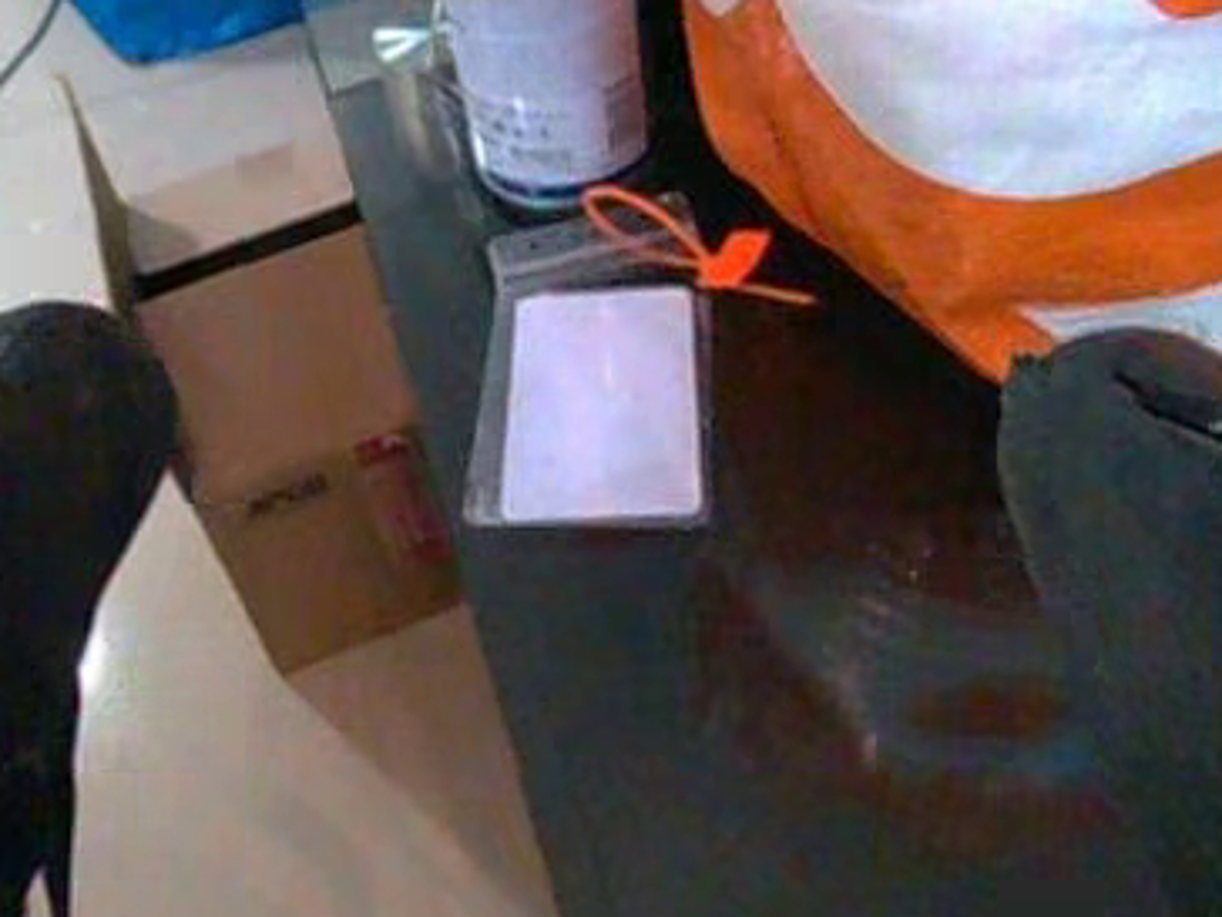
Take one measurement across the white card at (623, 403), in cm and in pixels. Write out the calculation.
Actual size ≈ 5.0 cm
Endpoints: (508, 408), (696, 401)
Apparent size = √((696 - 508)² + (408 - 401)²) = 188 px
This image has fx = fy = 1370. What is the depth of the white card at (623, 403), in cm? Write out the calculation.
Distance = focal length · actual size / apparent size = 1370 · 5.0 / 188 = 36.4 cm
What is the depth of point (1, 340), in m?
0.087
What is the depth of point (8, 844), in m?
0.076
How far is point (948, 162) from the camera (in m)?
0.289
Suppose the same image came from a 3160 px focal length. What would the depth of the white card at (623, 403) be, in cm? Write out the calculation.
Distance = focal length · actual size / apparent size = 3160 · 5.0 / 188 = 84.0 cm
